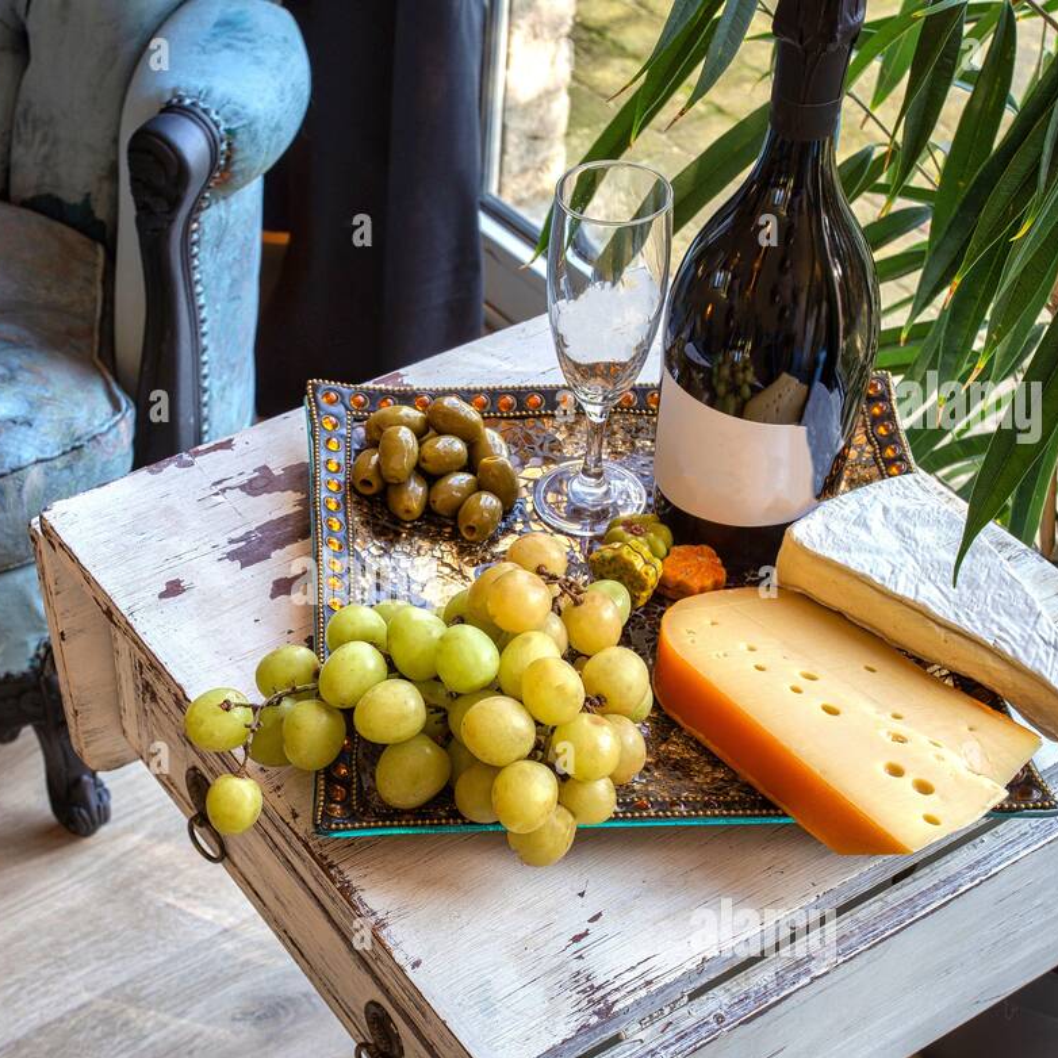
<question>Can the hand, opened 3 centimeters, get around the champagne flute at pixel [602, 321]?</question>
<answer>no</answer>
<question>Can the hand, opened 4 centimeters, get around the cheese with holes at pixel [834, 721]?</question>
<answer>no</answer>
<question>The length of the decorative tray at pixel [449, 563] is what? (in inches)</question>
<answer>Looks like 13.5 inches.</answer>
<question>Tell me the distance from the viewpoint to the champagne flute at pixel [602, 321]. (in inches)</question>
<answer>It's roughly 37.9 inches from the lens.</answer>
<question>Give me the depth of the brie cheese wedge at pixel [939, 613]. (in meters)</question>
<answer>0.916 meters.</answer>
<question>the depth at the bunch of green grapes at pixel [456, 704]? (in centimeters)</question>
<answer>Roughly 88.8 centimeters from the viewpoint.</answer>
